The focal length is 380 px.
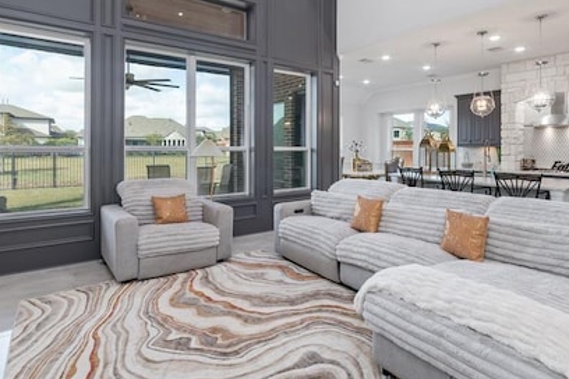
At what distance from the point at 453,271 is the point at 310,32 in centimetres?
467

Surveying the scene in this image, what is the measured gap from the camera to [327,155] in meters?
6.31

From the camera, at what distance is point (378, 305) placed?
2.02 meters

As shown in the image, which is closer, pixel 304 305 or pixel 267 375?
pixel 267 375

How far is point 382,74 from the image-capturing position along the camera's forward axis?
26.4ft

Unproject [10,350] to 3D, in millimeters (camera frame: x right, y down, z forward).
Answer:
(-1671, 971, 2583)

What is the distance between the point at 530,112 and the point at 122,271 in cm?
697

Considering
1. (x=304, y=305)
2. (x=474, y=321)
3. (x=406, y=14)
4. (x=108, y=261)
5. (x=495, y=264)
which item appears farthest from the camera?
(x=406, y=14)

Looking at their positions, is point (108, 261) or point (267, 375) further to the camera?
point (108, 261)

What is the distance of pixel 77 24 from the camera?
13.5 feet

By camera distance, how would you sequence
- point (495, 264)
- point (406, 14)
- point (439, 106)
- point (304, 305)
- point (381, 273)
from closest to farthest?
point (381, 273) < point (495, 264) < point (304, 305) < point (406, 14) < point (439, 106)

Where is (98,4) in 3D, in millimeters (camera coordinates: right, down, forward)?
(-2047, -2062, 4192)

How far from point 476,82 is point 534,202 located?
594 cm

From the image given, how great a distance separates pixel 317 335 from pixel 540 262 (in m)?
1.51

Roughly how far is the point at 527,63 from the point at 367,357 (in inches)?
253

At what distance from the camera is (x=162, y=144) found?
4929mm

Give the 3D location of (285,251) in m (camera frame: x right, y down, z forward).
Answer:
(0.03, 0.64, 4.16)

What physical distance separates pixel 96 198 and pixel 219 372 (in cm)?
292

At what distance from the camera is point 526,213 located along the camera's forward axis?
2.57m

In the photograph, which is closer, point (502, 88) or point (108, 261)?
point (108, 261)

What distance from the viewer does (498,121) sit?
701 centimetres

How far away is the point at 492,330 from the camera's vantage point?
5.12ft

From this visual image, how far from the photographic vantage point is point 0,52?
13.0 ft
